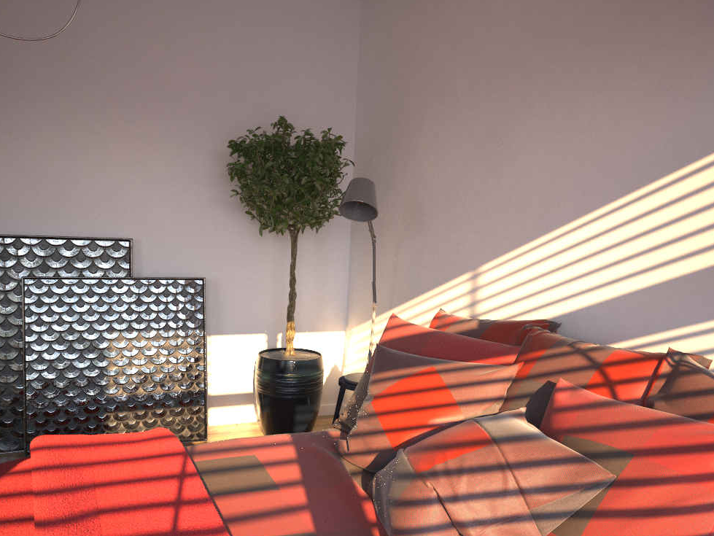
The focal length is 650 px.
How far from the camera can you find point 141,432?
2447 mm

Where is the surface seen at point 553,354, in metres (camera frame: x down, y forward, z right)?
(0.31, 2.34, 0.71)

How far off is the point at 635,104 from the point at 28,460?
253cm

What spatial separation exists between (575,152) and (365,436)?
144 centimetres

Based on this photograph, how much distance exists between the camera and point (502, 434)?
1.79m

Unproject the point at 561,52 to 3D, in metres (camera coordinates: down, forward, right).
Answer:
(-0.90, 2.78, 0.86)

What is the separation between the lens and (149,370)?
152 inches

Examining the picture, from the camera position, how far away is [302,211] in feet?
12.9

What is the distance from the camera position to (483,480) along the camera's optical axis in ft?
5.46

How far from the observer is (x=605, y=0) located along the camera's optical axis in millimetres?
2577

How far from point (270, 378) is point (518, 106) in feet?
6.91

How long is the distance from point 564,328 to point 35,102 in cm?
311

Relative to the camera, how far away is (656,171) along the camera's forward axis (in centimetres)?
234

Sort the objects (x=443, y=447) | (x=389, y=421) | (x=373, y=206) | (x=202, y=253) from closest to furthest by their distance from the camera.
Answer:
(x=443, y=447) → (x=389, y=421) → (x=373, y=206) → (x=202, y=253)

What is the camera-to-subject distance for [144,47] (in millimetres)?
3946

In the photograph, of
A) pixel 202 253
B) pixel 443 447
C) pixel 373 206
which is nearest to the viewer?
pixel 443 447

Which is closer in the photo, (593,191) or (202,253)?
(593,191)

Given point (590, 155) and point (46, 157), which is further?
point (46, 157)

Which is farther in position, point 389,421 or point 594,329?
point 594,329

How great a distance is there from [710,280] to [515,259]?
38.5 inches

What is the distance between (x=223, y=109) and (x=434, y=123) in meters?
1.40

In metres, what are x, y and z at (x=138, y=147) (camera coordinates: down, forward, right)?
(-0.73, 3.97, -1.33)

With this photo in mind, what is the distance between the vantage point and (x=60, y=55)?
3.75m
